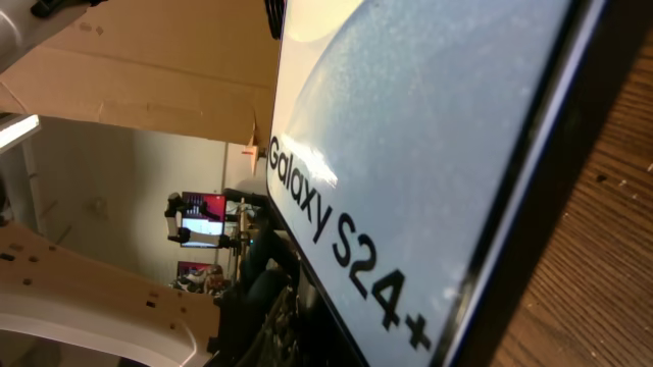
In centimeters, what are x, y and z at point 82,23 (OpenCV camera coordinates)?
(-47.8, -31.3, 64.7)

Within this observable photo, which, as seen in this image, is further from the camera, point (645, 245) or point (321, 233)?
point (645, 245)

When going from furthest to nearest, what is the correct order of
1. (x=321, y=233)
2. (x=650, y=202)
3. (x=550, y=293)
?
(x=550, y=293)
(x=650, y=202)
(x=321, y=233)

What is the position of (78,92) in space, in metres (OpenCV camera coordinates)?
(-0.521, -0.190, 0.694)

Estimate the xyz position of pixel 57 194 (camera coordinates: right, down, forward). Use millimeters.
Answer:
(-2707, 125, 3332)

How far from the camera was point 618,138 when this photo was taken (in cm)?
13.8

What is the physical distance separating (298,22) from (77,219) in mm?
4300

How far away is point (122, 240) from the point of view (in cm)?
367.8

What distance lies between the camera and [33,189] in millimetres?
3098

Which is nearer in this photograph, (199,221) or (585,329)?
(585,329)

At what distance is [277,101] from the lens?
8.7cm

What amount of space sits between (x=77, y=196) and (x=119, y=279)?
391.7 centimetres

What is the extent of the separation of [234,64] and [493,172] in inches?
31.10

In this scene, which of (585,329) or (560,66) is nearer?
(560,66)

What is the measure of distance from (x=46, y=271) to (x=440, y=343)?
1.018 ft

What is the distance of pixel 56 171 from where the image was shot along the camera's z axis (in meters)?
3.256

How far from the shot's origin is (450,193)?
0.033 metres

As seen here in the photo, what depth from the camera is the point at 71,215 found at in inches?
135.45

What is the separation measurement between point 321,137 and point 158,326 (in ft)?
0.925

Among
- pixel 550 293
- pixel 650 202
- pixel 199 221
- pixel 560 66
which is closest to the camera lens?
pixel 560 66

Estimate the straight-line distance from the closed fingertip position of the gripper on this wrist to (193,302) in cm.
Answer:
25.8

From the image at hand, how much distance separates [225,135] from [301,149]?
78.3 cm

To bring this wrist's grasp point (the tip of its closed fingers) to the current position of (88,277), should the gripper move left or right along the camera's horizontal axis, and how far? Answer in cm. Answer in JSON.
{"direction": "left", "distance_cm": 19.0}

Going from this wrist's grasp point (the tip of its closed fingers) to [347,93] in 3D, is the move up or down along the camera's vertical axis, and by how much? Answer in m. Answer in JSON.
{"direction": "up", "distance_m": 0.049}

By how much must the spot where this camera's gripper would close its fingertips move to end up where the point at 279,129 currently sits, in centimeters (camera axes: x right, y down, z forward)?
(-1.1, -4.8, -0.9)

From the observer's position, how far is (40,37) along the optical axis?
0.164 meters

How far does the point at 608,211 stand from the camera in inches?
5.45
